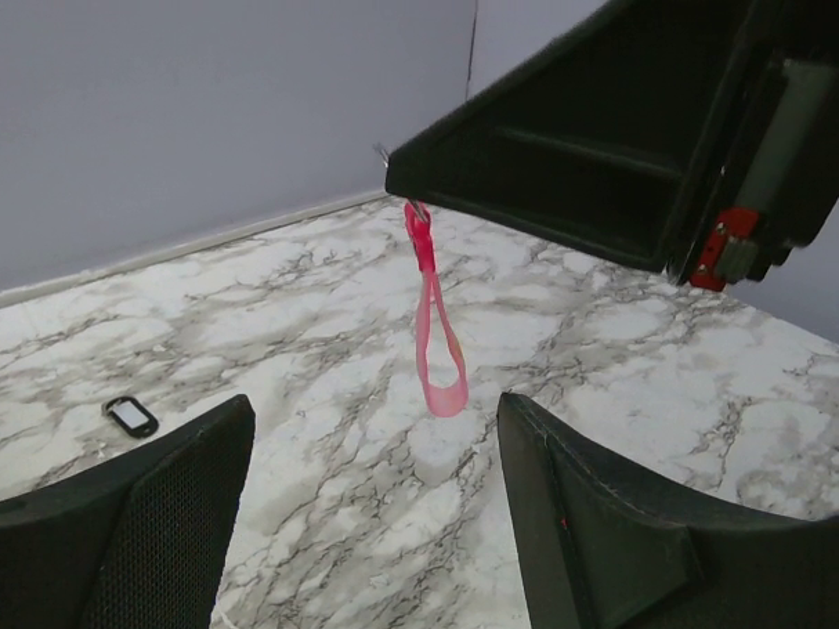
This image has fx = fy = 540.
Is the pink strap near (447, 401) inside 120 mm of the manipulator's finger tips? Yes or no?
no

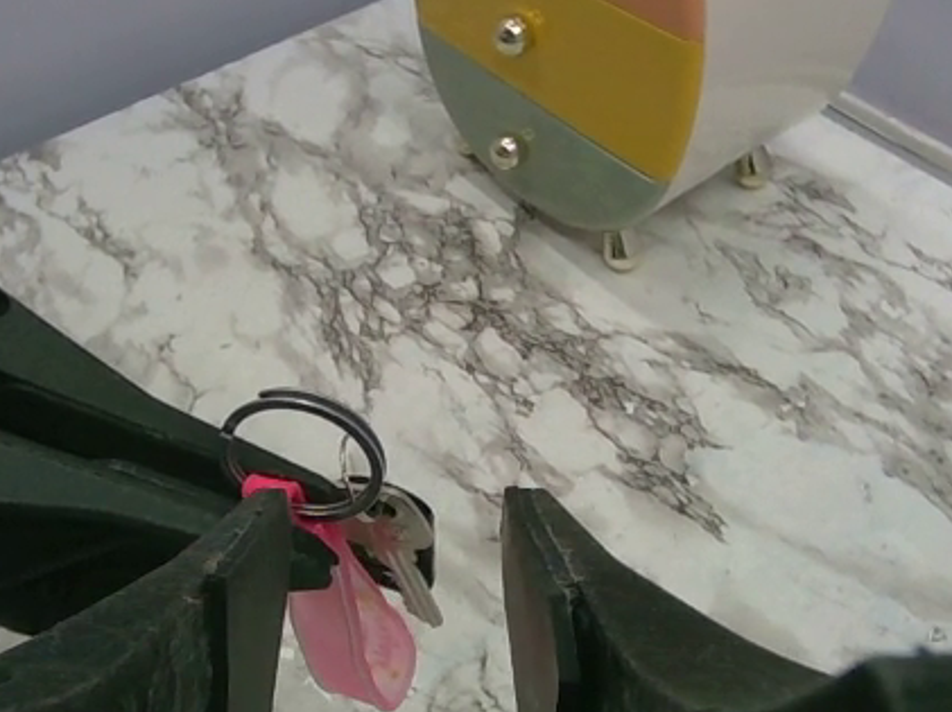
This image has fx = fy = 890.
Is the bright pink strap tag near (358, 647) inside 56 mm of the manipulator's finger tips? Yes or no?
no

